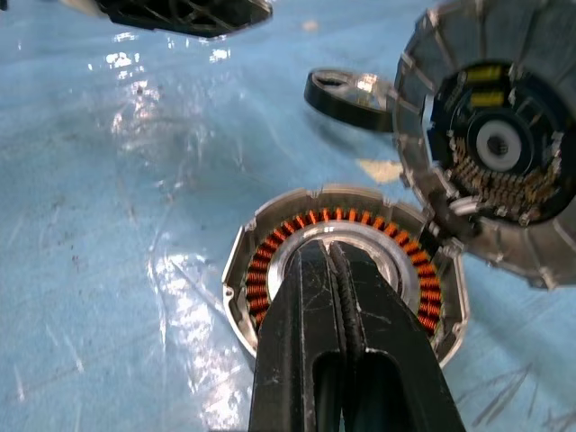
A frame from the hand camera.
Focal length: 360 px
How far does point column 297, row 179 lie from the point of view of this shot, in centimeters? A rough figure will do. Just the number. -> 22
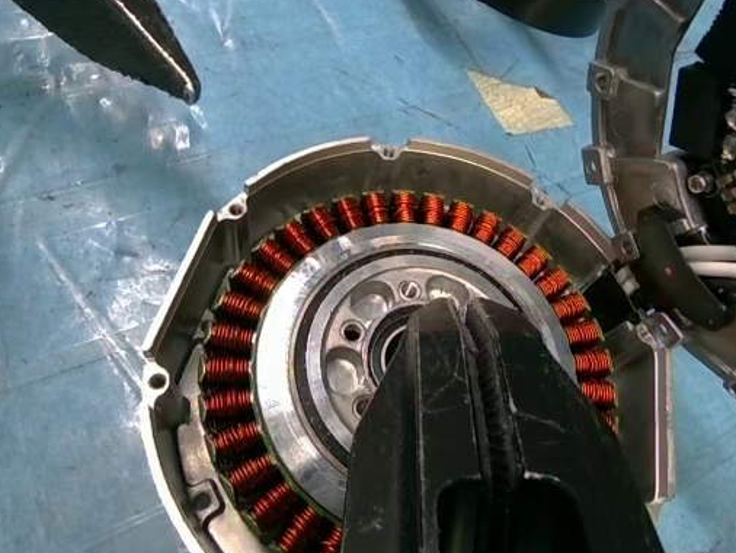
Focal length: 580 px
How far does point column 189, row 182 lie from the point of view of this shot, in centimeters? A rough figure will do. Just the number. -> 15
